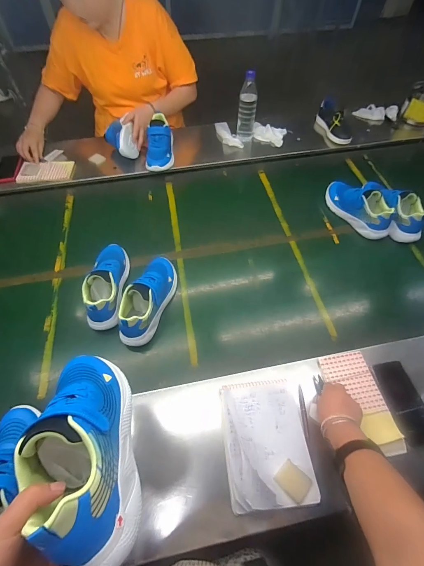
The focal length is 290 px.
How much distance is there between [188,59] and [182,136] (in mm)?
268

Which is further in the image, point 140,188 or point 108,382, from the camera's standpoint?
point 140,188

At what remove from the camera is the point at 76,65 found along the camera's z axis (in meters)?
1.013

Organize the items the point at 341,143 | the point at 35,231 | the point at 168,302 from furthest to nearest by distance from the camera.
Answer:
the point at 35,231 → the point at 341,143 → the point at 168,302

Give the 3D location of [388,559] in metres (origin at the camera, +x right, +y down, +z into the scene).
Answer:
(0.177, 0.277, 0.287)

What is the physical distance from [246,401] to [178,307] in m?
0.301

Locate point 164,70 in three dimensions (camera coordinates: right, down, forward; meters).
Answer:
(-0.172, -0.761, 1.028)

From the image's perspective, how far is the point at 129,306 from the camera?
0.710 metres

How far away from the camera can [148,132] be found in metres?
1.000

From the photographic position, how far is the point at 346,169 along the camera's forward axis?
106.4cm

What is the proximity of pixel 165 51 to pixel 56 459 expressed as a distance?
3.890 feet

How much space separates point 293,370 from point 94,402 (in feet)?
1.402

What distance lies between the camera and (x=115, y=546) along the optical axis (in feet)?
0.844

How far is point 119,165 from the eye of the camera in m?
1.033

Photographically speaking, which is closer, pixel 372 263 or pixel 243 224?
pixel 372 263

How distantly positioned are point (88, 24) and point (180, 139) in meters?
0.461

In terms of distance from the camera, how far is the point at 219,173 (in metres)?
1.054

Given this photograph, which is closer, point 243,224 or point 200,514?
point 200,514

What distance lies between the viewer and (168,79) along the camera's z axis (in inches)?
41.99

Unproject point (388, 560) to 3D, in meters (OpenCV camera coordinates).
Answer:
(0.176, 0.277, 0.286)

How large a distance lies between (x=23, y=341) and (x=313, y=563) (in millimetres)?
813

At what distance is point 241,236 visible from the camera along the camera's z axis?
1.122m

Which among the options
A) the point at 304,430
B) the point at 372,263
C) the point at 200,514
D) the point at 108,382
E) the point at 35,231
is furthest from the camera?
the point at 35,231
